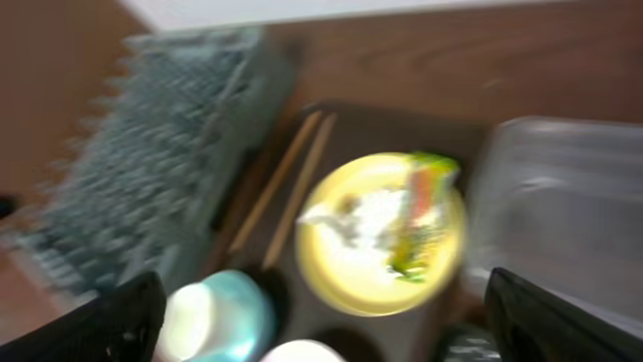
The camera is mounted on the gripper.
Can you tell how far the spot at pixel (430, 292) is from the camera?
32.7 centimeters.

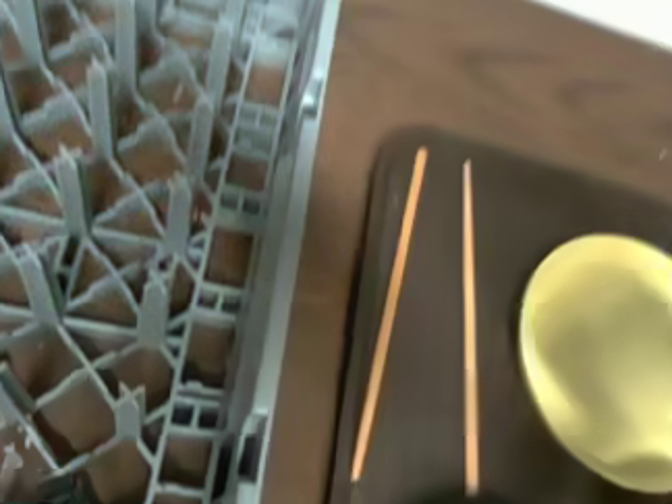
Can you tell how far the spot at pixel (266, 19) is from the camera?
51.0 centimeters.

